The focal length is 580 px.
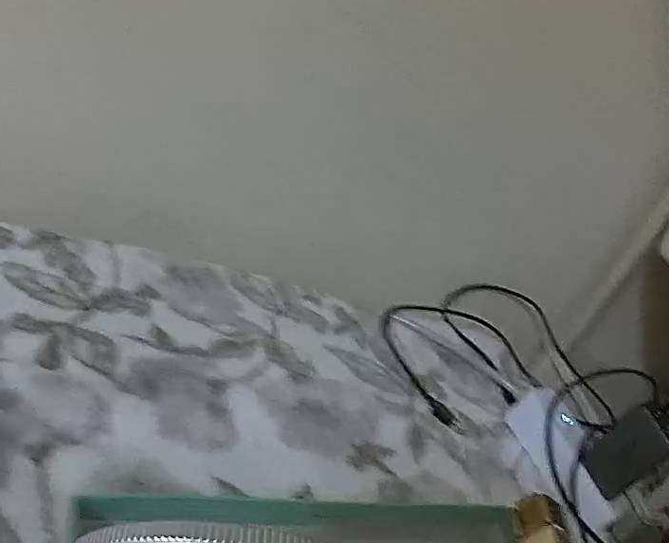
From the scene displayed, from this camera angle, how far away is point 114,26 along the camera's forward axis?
1.120 ft

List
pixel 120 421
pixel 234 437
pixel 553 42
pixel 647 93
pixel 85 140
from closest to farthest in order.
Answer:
pixel 120 421 < pixel 234 437 < pixel 85 140 < pixel 553 42 < pixel 647 93

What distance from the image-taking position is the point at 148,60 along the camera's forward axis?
360mm

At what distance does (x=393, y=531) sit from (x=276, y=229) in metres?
0.259

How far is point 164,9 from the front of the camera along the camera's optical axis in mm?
347

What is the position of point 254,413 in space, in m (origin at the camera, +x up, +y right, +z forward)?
(-0.075, -0.042, 0.301)

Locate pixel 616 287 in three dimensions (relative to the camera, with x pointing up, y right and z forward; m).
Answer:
(0.002, 0.294, 0.560)

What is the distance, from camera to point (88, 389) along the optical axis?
25.9 centimetres

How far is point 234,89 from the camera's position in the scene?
39.1 centimetres

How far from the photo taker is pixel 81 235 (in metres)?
0.396

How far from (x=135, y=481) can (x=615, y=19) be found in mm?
502

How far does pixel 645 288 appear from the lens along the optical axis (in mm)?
608

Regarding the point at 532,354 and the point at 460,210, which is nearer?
the point at 460,210

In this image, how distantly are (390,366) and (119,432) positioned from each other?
0.216 meters

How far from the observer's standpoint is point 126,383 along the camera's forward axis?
27.4 cm

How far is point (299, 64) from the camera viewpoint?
39.6 centimetres

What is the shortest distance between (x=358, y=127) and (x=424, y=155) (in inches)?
2.44

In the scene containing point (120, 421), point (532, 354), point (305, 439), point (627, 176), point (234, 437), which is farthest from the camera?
point (532, 354)

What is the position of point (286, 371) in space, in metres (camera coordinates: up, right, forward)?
(-0.060, -0.029, 0.348)

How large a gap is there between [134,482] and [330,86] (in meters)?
0.304

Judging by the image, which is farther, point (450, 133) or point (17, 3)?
point (450, 133)

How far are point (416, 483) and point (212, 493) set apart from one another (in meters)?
0.130

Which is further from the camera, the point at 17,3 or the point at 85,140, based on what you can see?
the point at 85,140
